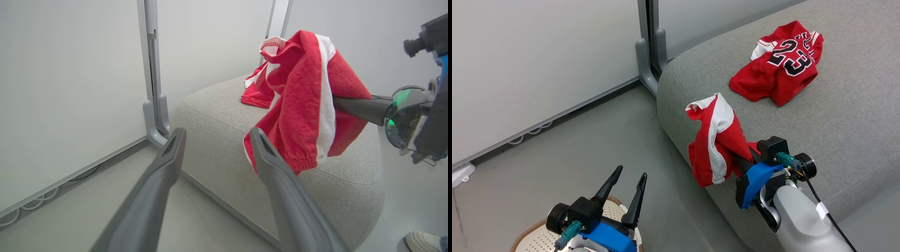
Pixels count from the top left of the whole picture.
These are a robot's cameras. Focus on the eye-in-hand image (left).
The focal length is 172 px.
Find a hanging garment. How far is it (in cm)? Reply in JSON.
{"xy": [304, 98], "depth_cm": 16.8}
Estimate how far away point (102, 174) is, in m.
0.65
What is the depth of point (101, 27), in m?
0.47
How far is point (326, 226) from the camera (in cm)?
5.1
